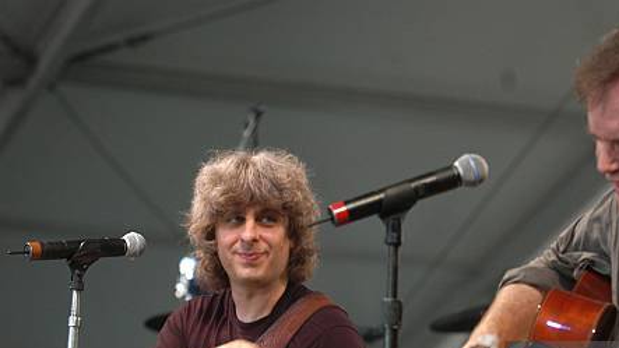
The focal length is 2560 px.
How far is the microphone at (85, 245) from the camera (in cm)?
668.0
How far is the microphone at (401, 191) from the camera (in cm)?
505.7
